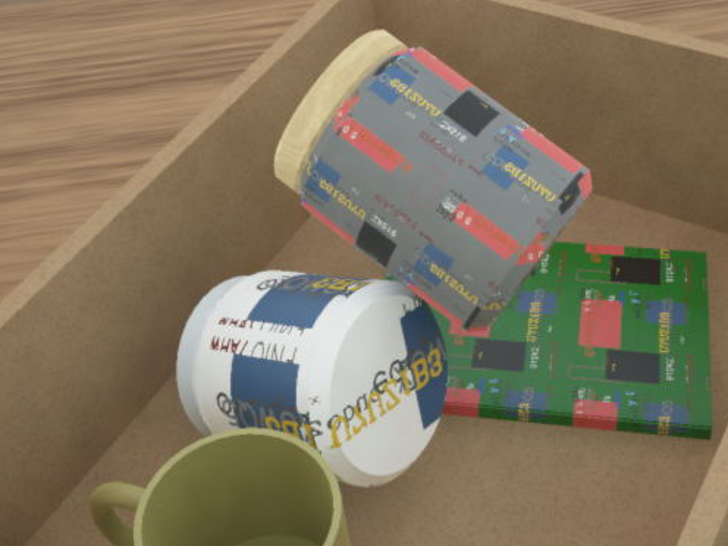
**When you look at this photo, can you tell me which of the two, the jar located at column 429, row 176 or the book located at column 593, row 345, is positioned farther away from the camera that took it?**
book

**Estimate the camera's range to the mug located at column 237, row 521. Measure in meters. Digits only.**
0.498

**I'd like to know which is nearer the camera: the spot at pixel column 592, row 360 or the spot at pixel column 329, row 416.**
spot at pixel column 329, row 416

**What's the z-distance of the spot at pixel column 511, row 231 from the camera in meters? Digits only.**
0.434

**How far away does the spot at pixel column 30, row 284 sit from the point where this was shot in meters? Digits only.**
0.479

